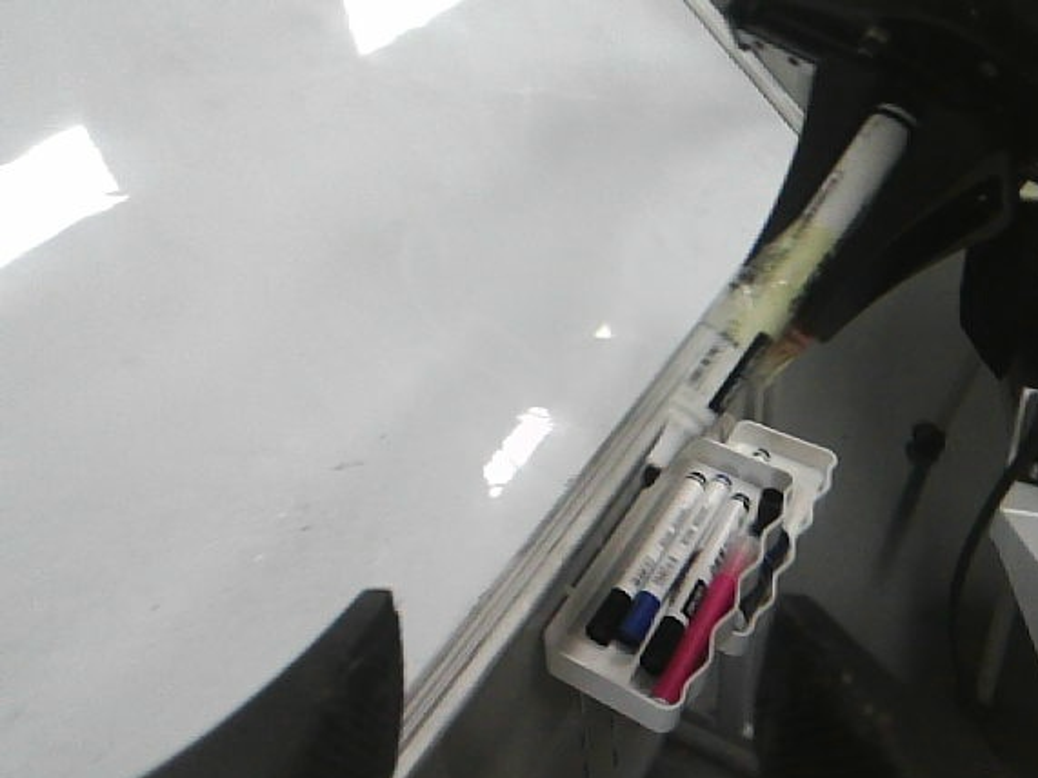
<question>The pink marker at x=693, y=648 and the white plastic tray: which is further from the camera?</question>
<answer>the white plastic tray</answer>
